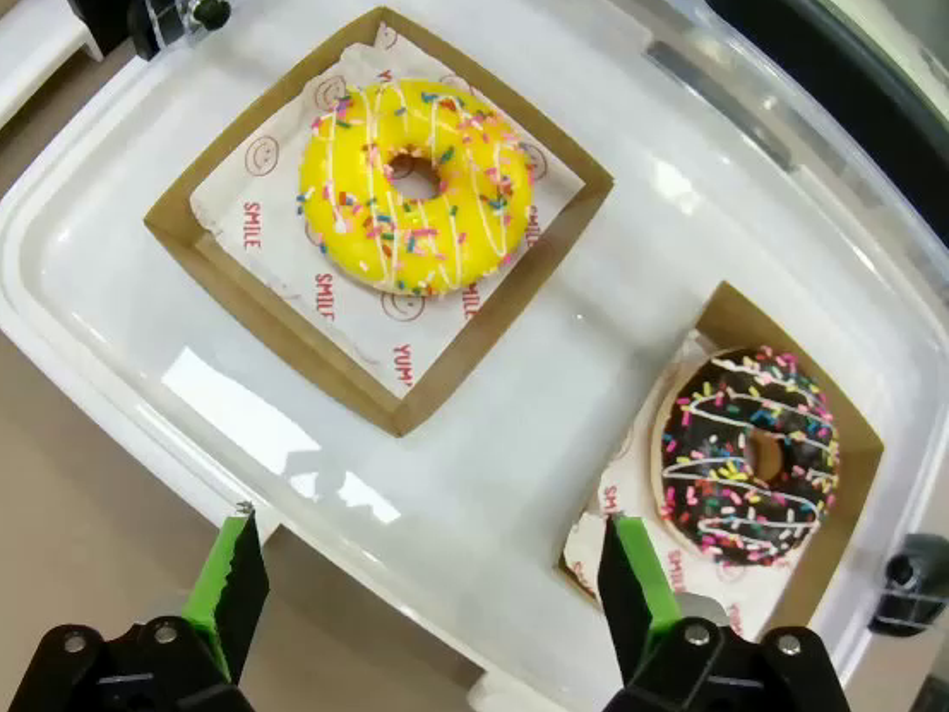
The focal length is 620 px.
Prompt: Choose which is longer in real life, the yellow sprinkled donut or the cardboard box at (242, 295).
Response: cardboard box

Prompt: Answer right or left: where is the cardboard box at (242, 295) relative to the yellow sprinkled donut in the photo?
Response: left

